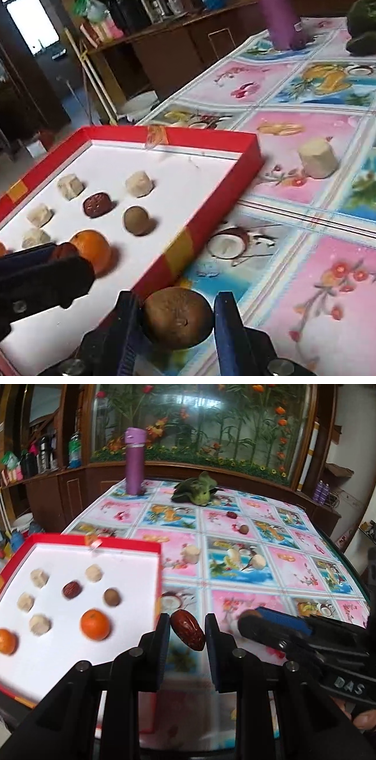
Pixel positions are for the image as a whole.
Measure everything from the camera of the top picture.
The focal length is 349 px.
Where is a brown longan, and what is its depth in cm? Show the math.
Pixel: (178, 318)
Endpoints: (166, 288), (188, 349)
Apparent size = √((188 − 166)² + (349 − 288)²) = 65 px
True size ≈ 2.4 cm
Depth = focal length × true size ÷ apparent size = 349 × 2.4 ÷ 65 = 12.9 cm
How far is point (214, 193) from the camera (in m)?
0.239
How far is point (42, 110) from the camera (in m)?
3.467
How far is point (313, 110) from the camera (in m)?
0.324
